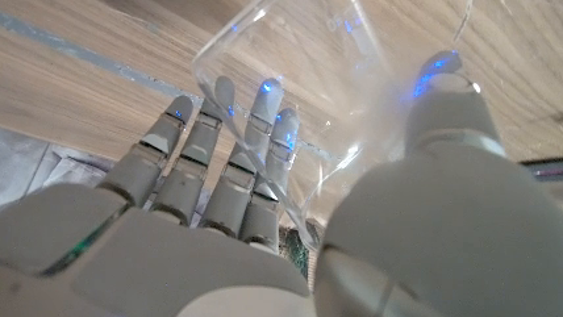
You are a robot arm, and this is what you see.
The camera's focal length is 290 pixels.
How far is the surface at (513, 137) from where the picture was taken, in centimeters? 34.7cm
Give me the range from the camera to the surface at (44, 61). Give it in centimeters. 23.6cm
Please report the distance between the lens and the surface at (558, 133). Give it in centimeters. 33.7cm
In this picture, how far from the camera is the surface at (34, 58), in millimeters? 233mm
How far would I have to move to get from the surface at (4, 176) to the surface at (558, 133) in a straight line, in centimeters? 65.5cm
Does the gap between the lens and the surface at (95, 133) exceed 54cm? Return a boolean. false
